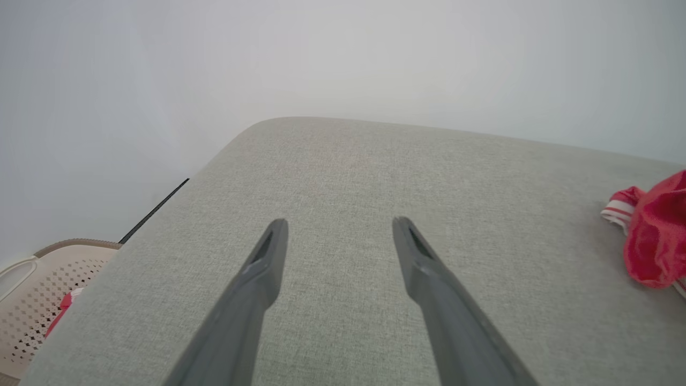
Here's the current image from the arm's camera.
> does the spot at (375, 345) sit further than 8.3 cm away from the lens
yes
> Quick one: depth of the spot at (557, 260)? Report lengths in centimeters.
21.7 cm
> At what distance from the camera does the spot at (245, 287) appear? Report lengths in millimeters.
71 mm
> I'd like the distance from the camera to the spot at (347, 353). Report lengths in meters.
0.173 m
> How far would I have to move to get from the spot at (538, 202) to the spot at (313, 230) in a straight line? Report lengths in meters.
0.240 m
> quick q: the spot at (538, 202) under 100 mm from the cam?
no
